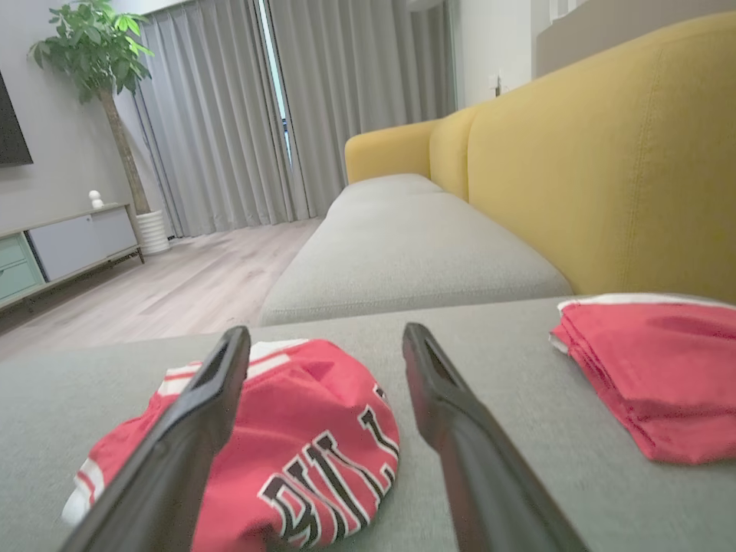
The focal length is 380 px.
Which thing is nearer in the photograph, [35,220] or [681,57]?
[681,57]

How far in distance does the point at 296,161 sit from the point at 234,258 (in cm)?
154.2

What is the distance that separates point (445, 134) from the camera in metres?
2.029

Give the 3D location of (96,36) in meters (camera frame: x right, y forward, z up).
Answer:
(-1.977, 2.605, 1.765)

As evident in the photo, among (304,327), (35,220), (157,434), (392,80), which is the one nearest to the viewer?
(157,434)

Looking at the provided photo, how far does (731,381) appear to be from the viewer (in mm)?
249

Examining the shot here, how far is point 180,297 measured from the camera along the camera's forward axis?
1963 mm

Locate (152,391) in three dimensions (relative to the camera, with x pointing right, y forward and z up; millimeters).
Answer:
(-222, 356, -118)

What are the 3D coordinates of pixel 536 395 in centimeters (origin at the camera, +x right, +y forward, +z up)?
(13.0, 30.3, -9.3)

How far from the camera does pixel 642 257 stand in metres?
0.591

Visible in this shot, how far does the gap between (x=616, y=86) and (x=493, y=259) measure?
30.3 cm

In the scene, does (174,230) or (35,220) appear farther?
(174,230)

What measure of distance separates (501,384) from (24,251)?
8.614ft

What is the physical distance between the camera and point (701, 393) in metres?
0.247

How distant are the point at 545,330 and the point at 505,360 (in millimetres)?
80

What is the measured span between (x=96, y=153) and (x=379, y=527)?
12.683 ft

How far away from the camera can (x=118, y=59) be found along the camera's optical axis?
9.174 feet

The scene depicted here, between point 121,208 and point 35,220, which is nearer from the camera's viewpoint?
point 35,220

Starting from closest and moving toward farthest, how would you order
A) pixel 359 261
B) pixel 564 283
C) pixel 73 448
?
pixel 73 448
pixel 564 283
pixel 359 261

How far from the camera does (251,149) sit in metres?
3.752

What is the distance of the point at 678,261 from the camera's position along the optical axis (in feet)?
1.893

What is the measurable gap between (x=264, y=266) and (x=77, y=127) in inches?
84.25

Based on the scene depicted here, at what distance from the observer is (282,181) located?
3.842 metres
